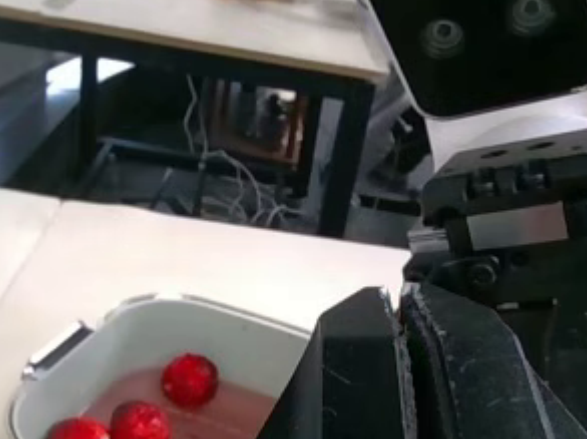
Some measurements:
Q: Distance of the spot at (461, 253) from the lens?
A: Estimated at 15.4 centimeters.
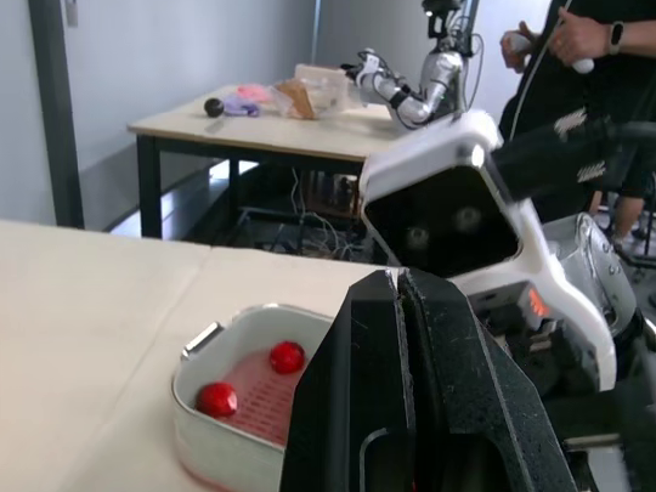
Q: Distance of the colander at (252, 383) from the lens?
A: Estimated at 39.5 centimeters.
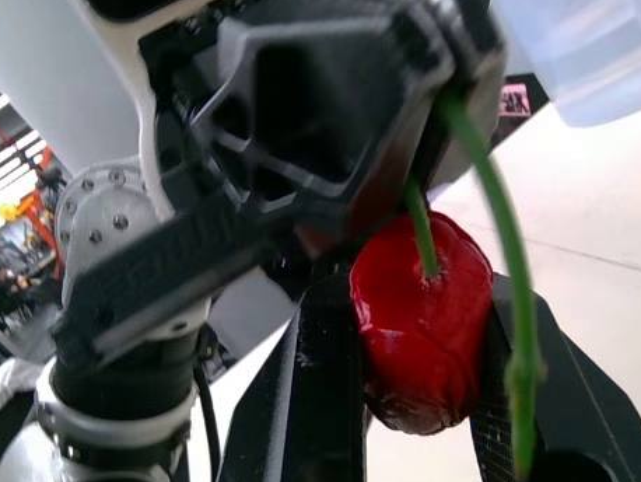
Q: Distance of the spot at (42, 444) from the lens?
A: Estimated at 24.0 centimeters.
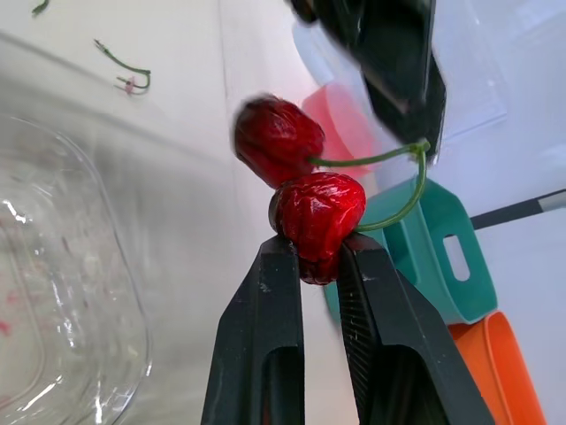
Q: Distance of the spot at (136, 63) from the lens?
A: Estimated at 31.9 centimeters.
